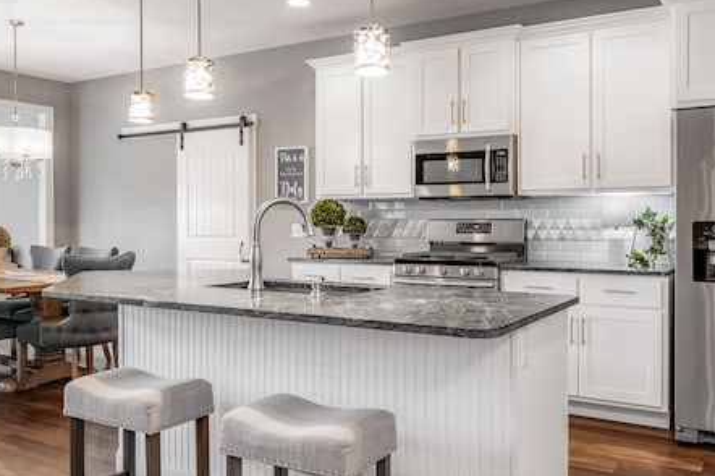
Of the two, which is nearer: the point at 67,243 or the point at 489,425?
the point at 489,425

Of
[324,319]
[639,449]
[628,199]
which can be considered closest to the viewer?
[324,319]

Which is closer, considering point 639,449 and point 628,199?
point 639,449

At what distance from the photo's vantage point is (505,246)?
4.67 metres

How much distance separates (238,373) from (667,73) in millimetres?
2974

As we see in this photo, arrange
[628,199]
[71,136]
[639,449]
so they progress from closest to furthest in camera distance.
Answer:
[639,449] < [628,199] < [71,136]

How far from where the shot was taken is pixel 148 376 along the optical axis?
8.24 ft

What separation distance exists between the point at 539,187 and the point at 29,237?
5971 millimetres

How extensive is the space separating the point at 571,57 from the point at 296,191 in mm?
2447

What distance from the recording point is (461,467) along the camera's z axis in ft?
7.20

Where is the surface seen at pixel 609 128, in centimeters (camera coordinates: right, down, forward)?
(153, -66, 408)

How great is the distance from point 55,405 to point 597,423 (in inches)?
134

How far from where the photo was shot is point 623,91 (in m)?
4.02

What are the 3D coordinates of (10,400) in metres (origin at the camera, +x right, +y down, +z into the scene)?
(-2.30, 1.08, 4.53)

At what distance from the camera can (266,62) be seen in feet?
18.9

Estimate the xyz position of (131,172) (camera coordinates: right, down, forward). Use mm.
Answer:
(-2224, -647, 6691)

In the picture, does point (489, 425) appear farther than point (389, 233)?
No

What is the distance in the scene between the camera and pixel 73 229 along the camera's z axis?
283 inches

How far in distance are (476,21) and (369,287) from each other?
8.50 feet

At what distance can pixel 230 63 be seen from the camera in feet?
19.6

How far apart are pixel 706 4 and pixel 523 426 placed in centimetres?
268

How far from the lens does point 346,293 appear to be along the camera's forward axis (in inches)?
108

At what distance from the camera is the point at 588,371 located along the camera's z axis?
157 inches
